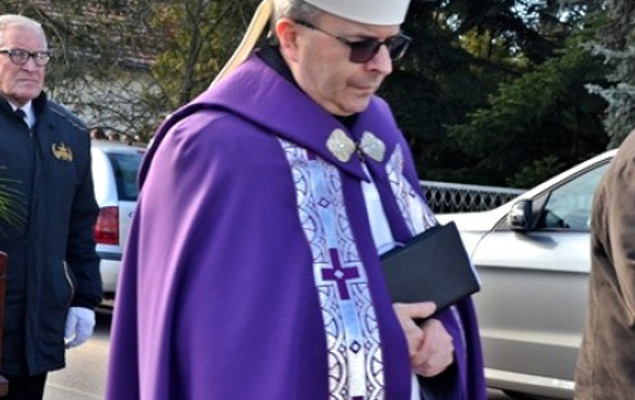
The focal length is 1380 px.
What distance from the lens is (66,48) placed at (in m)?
20.7

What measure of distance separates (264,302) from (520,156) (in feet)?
55.9

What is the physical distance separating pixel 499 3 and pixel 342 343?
19292 mm

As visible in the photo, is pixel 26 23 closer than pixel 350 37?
No

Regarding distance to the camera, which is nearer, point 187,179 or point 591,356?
point 187,179

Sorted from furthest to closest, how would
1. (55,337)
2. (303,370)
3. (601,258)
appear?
(55,337)
(601,258)
(303,370)

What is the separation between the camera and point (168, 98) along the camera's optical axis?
73.0 feet

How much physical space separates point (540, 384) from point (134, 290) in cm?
545

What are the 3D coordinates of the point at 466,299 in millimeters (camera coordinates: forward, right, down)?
(2870, 304, 204)

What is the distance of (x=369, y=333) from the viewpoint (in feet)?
8.42

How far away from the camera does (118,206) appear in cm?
1155

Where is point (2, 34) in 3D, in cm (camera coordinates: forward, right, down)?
(486, -113, -59)

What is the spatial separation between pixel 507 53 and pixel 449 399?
20380mm

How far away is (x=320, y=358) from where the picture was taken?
2501 millimetres

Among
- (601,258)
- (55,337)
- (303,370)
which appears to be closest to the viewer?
(303,370)

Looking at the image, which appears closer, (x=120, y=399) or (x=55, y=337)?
(x=120, y=399)

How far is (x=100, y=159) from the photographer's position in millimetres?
11954

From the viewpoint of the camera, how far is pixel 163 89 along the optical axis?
22.4 m

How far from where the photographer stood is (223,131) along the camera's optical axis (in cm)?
254

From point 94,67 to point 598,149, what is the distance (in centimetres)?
767

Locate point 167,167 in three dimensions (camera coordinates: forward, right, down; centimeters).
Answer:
(255, -28, -6)

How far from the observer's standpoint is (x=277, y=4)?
8.92 ft

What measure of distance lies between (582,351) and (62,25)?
1804 cm
